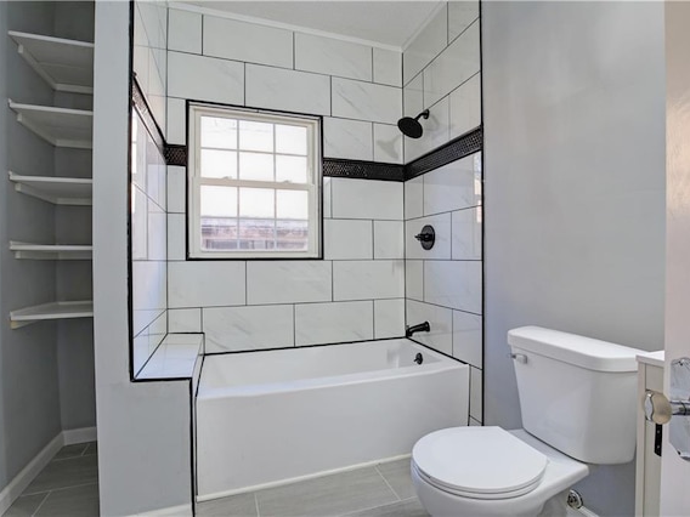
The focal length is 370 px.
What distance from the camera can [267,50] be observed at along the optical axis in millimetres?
2555

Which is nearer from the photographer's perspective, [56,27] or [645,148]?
[645,148]

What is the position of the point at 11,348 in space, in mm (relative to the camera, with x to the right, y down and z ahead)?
(-1525, 414, 1659)

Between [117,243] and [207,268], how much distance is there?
992mm

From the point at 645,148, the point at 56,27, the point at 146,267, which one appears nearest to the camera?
the point at 645,148

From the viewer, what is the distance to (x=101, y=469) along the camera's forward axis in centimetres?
148

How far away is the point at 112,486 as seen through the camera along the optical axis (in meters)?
1.49

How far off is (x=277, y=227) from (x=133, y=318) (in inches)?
51.2

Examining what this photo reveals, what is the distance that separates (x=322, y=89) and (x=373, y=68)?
461mm

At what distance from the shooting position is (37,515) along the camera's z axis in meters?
1.59

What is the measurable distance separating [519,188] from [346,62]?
5.50 feet

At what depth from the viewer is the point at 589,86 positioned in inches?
58.4

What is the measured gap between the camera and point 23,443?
1768 mm

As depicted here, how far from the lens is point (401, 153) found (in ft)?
9.51

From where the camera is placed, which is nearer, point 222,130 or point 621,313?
point 621,313

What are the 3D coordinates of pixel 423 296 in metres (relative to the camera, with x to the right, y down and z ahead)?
(0.56, 0.28, 2.64)

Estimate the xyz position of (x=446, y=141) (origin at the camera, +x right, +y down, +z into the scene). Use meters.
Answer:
(0.65, -0.75, 2.36)

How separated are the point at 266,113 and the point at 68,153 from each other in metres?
1.23

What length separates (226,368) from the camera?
239 cm

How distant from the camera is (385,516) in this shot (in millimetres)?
1604

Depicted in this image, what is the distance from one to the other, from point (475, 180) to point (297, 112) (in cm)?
135

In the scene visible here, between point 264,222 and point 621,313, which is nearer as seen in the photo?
point 621,313

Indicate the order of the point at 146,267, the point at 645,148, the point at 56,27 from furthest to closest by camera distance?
the point at 56,27
the point at 146,267
the point at 645,148
